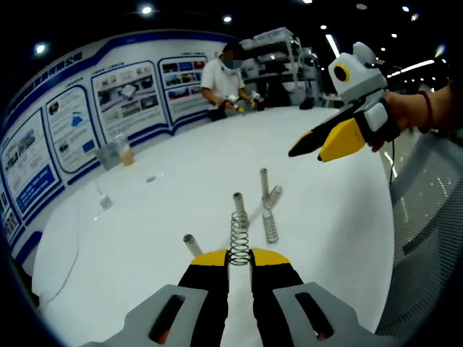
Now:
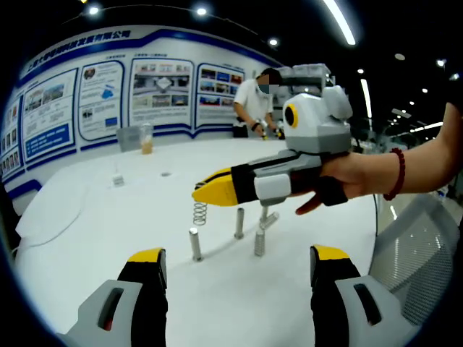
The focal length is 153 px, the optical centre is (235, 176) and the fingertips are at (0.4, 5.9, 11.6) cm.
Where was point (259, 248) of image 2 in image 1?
[271, 233]
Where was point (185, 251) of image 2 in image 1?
[187, 259]
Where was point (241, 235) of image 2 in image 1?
[246, 223]
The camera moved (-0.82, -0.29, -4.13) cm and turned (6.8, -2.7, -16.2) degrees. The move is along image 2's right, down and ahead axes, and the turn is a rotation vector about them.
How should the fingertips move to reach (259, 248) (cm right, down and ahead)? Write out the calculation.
In image 1: (271, 233)
Lens distortion: too large to triangulate
Estimated depth: about 22.2 cm
Right of the camera: about 3.9 cm
Down from the camera: about 11.4 cm
Offset = (right, down, depth) - fingertips = (3.9, 11.4, 22.2) - (0.4, 5.9, 11.6) = (3.5, 5.5, 10.6) cm
Between the fingers? no
